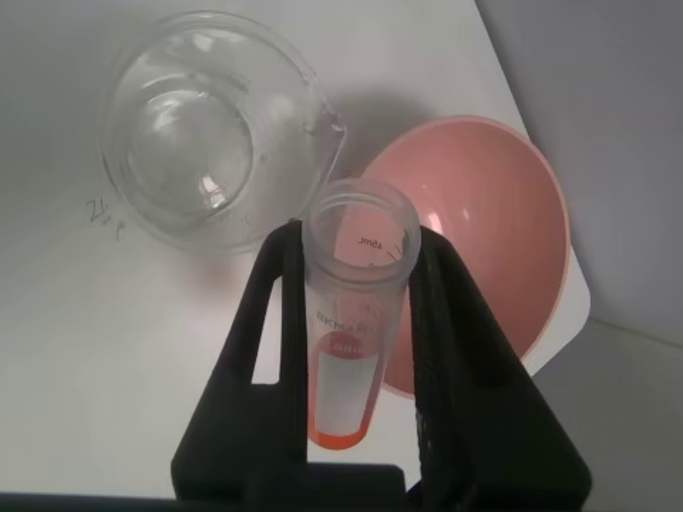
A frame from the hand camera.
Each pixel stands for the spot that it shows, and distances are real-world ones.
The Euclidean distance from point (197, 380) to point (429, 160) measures 186 millimetres.
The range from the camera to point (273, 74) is 261 millimetres.
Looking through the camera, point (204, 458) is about 66 millimetres away.
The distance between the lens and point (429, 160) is 264 millimetres.
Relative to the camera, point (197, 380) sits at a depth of 270 millimetres.
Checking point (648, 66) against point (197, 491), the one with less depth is point (197, 491).
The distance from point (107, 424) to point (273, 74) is 220 millimetres.
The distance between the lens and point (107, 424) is 252 millimetres.
